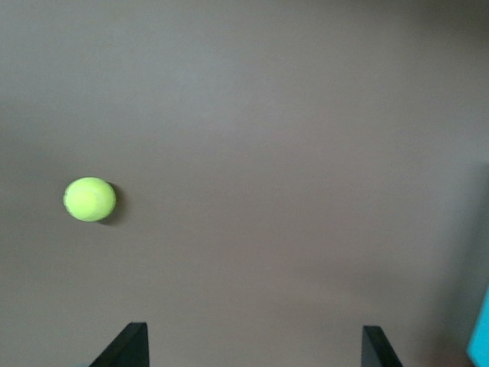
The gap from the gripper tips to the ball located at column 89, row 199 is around 43.4 cm.
